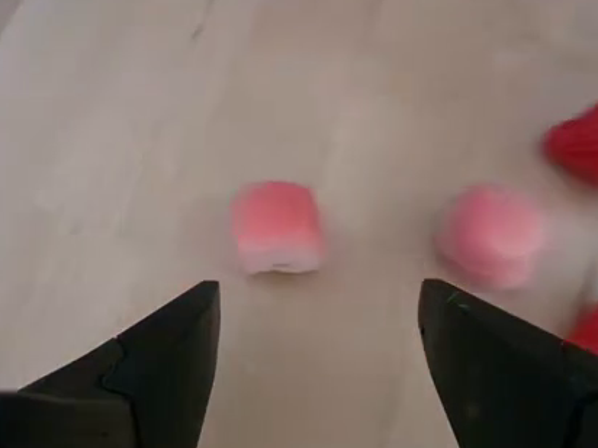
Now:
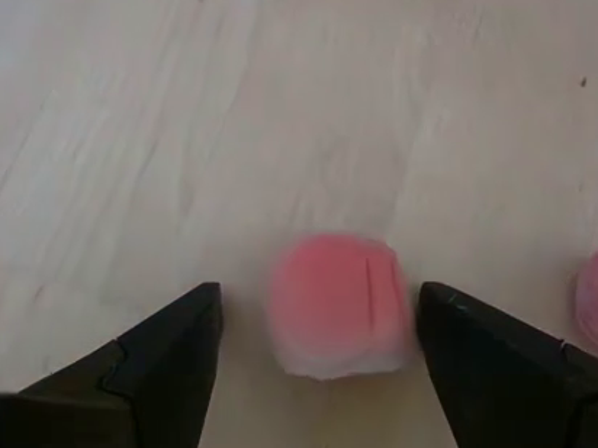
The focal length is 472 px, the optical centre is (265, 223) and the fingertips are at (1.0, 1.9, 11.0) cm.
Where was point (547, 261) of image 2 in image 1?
[420, 203]
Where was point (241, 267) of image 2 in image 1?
[213, 213]
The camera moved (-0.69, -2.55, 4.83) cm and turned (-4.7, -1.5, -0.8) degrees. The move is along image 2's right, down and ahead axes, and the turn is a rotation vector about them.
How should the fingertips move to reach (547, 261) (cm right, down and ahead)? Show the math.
In image 1: (420, 203)
Lens distortion: small
Without the rotation = (420, 203) rotated by (4.7, 1.5, 0.8) degrees = (435, 166)
Parallax in x = 435 − 547 = -112 px
Pixels from centre = 435 − 265 = 170 px
Depth = (focal length × move right − pixels from centre × move ahead) ÷ parallax = (472 × (-0.69) − 170 × 4.83) ÷ (-112) = (-325.68 − 821.1) ÷ (-112) = -1146.78 ÷ (-112) = 10.2 cm
Right of the camera = (x − centre x) × depth ÷ focal length = (547 − 265) × 10.2 ÷ 472 = 6.1 cm
Down from the camera = (y − centre y) × depth ÷ focal length = (261 − 223) × 10.2 ÷ 472 = 0.8 cm
From the fingertips = (right, down, depth) − fingertips = (6.1, 0.8, 10.2) − (1.0, 1.9, 11.0) = (5.1, -1.1, -0.8) cm
Would closing now pinch that exact spot? no
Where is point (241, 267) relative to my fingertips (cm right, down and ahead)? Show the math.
In image 1: (213, 213)
Lens distortion: small
Without the rotation = (213, 213) rotated by (4.7, 1.5, 0.8) degrees = (226, 174)
Parallax in y = 174 − 267 = -93 px
Pixels from centre = 174 − 223 = -49 px
Depth = (focal length × move down − pixels from centre × move ahead) ÷ parallax = (472 × (-2.55) − (-49) × 4.83) ÷ (-93) = (-1203.6 − (-236.67)) ÷ (-93) = -966.93 ÷ (-93) = 10.4 cm
Right of the camera = (x − centre x) × depth ÷ focal length = (241 − 265) × 10.4 ÷ 472 = -0.5 cm
Down from the camera = (y − centre y) × depth ÷ focal length = (267 − 223) × 10.4 ÷ 472 = 1.0 cm
From the fingertips = (right, down, depth) − fingertips = (-0.5, 1.0, 10.4) − (1.0, 1.9, 11.0) = (-1.5, -0.9, -0.6) cm
Would closing now pinch that exact spot? maybe
